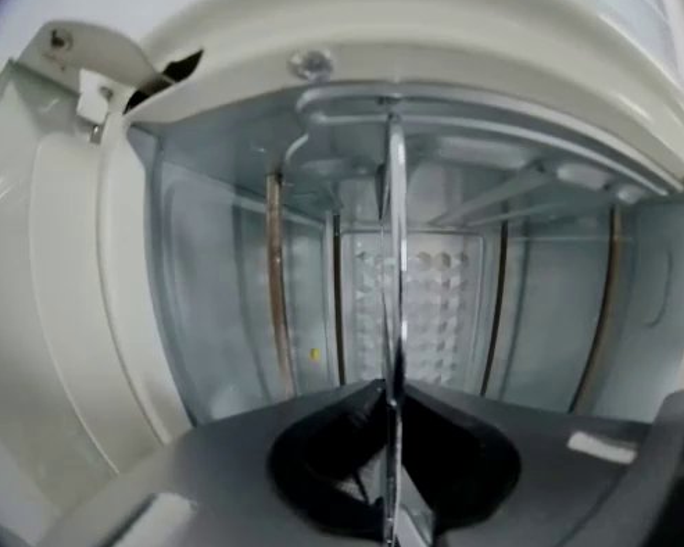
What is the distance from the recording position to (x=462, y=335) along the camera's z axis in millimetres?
254

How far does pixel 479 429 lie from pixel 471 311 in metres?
0.240

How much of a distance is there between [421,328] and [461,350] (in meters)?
0.072

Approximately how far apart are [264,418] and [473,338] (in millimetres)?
282

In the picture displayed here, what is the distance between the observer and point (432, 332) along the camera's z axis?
0.262m

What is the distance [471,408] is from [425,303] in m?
0.212

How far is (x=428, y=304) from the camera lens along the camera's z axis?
0.853 feet

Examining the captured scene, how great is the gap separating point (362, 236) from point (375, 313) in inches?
4.05

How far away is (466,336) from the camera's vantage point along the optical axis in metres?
0.252

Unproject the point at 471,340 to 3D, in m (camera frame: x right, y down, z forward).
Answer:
(0.179, 0.096, 0.250)

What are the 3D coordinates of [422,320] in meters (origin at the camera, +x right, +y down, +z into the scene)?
(0.107, 0.063, 0.263)

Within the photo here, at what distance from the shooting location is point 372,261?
0.267 m

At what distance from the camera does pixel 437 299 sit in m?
0.257

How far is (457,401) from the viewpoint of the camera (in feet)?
0.218

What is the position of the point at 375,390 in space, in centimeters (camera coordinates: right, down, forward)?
(1.5, 5.6, 9.1)

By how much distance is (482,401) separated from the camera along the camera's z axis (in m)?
0.060

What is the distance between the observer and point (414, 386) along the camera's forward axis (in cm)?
8.5
